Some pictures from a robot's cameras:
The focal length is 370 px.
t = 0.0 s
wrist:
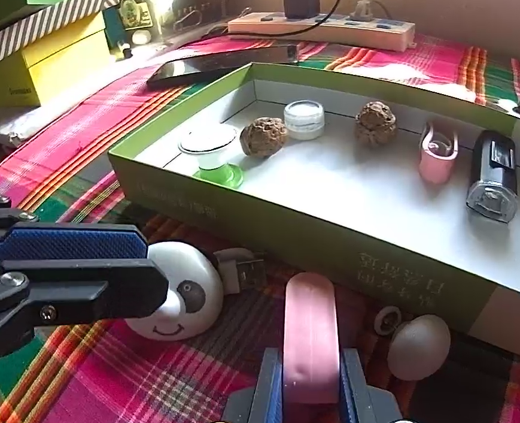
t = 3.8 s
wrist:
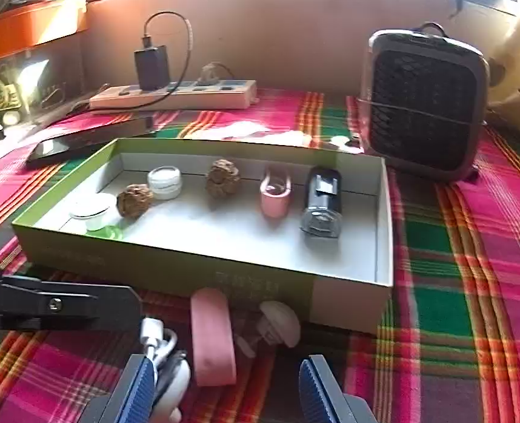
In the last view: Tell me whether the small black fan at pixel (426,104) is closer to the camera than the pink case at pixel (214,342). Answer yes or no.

No.

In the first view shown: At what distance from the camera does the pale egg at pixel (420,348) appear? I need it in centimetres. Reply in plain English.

10.6 cm from the camera.

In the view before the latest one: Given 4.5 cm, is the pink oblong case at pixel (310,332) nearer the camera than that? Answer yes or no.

No.

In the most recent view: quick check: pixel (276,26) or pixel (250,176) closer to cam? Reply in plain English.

That's pixel (250,176).

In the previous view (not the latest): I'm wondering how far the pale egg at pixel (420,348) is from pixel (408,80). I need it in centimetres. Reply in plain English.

About 28.7 cm apart.

